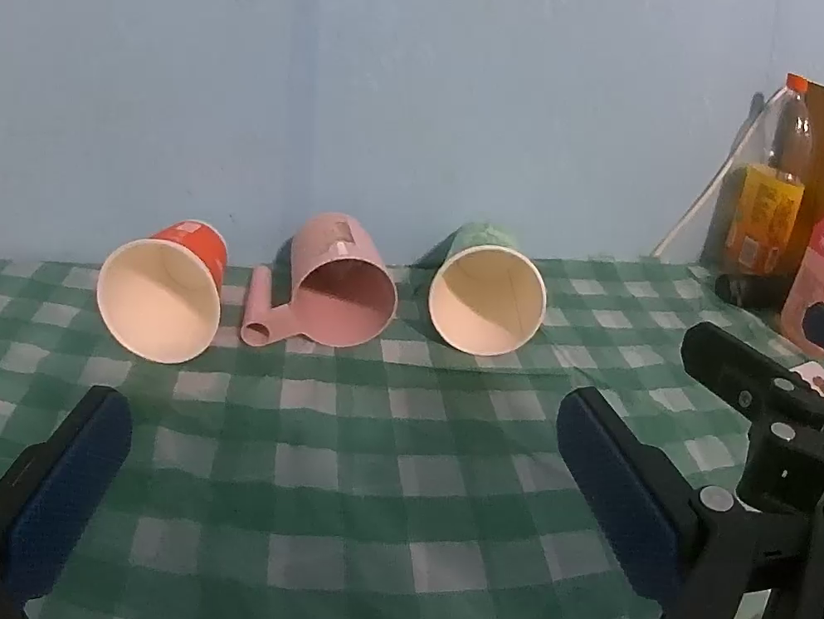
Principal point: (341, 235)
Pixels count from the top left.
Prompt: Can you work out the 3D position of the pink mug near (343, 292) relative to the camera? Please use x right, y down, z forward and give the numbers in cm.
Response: [0.2, 4.3, 41.1]

